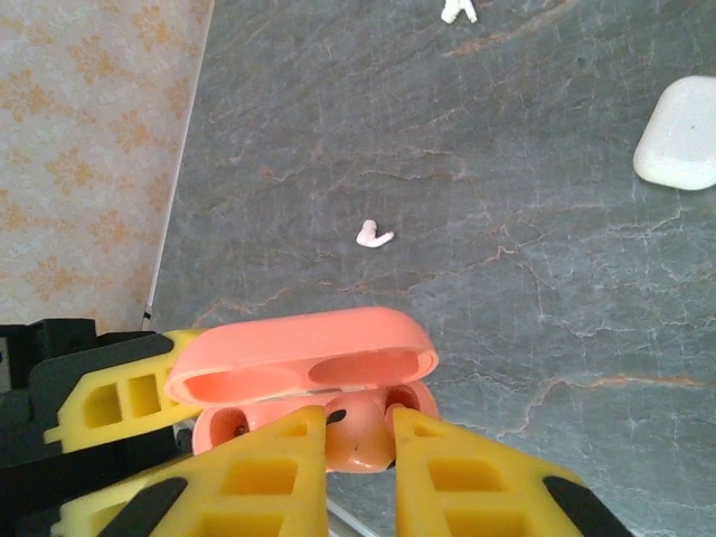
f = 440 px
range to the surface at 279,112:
46.7 cm
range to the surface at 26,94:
50.7 cm
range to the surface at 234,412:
11.2 cm
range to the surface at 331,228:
40.7 cm
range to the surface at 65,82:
53.3 cm
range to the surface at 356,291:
38.3 cm
